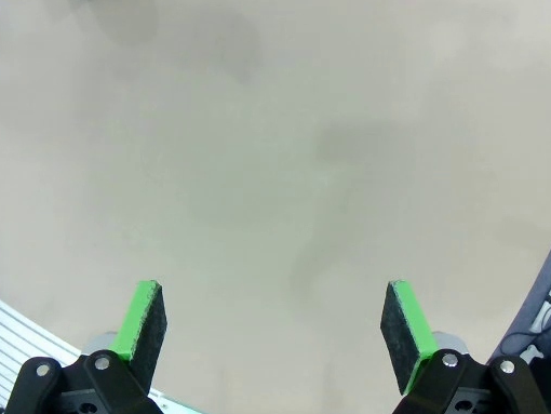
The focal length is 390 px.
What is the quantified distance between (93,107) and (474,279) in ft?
1.273

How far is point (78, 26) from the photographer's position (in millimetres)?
305

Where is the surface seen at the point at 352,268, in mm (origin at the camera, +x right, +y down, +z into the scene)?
(68, 55, 341)

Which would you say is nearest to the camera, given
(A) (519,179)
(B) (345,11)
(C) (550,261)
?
(B) (345,11)

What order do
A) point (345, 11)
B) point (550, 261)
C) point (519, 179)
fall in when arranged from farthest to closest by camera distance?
point (550, 261) → point (519, 179) → point (345, 11)

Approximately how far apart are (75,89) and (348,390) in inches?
15.48

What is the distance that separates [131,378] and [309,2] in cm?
30.6

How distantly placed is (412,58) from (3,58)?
39.3cm

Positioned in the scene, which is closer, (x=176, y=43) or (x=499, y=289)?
(x=176, y=43)

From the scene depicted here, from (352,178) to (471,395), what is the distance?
0.819 feet

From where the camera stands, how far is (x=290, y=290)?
346mm

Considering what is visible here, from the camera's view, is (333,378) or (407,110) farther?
(333,378)

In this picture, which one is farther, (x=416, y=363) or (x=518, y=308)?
(x=518, y=308)

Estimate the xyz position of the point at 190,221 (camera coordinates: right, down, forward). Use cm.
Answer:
(-7.3, 1.2, 33.6)

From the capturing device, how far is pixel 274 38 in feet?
0.998

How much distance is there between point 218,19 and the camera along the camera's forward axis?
0.302 metres

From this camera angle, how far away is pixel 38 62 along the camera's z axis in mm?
313

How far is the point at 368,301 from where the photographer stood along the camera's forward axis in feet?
1.137

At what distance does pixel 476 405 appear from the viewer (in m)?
0.088

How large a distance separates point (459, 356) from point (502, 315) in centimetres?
32.4

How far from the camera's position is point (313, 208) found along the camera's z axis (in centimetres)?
33.1

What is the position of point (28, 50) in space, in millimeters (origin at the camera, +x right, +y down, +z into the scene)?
(-242, -151, 310)

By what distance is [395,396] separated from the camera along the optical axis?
1.211 feet
